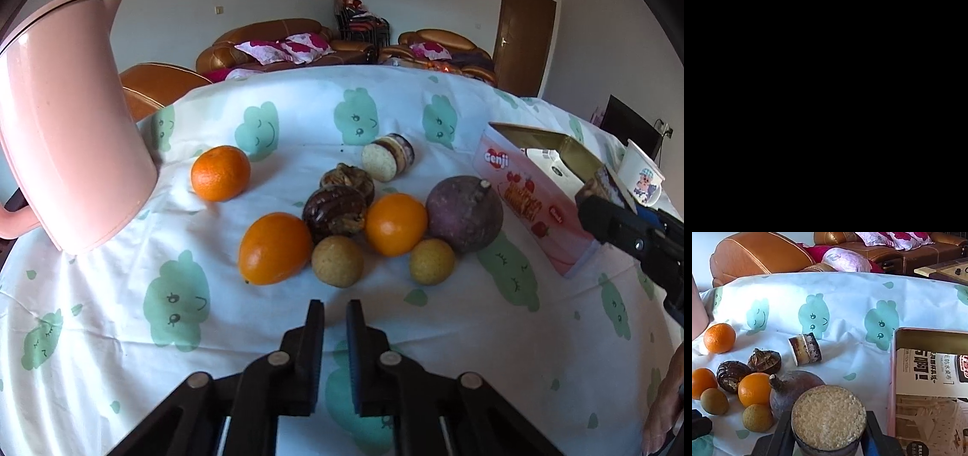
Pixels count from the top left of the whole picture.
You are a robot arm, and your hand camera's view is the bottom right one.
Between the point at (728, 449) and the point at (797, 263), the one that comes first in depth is the point at (728, 449).
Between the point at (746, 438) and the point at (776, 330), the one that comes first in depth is the point at (746, 438).
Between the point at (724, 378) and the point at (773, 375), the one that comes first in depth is the point at (773, 375).
